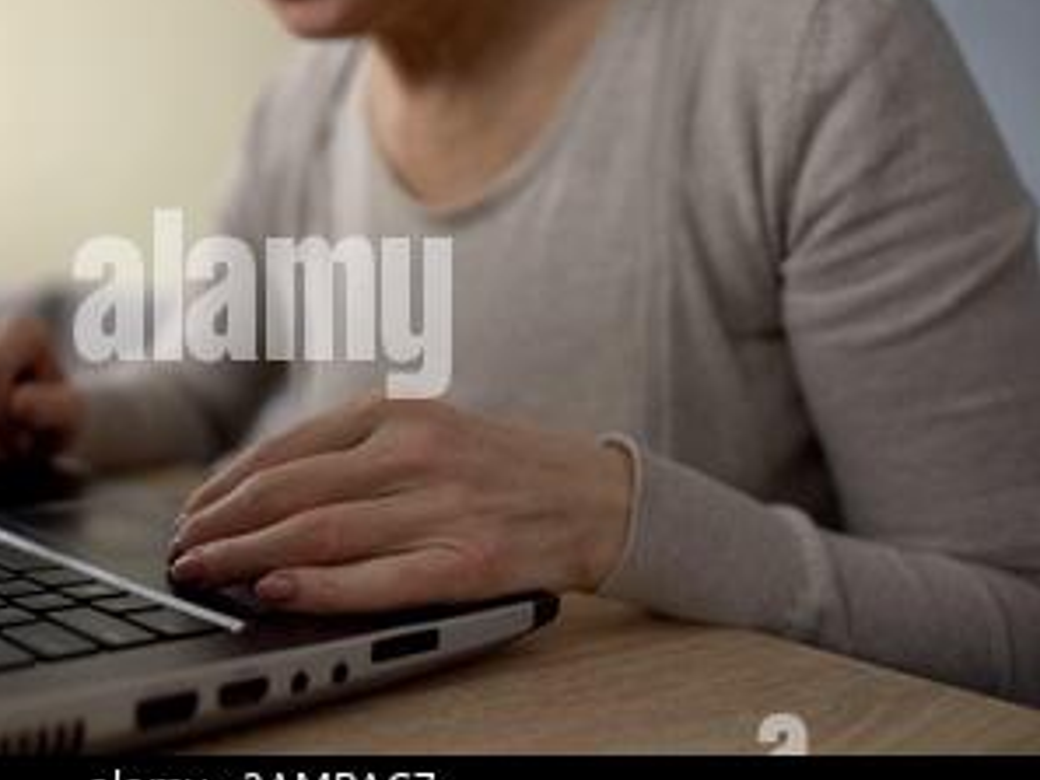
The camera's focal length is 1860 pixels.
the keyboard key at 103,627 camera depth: 60 centimetres.
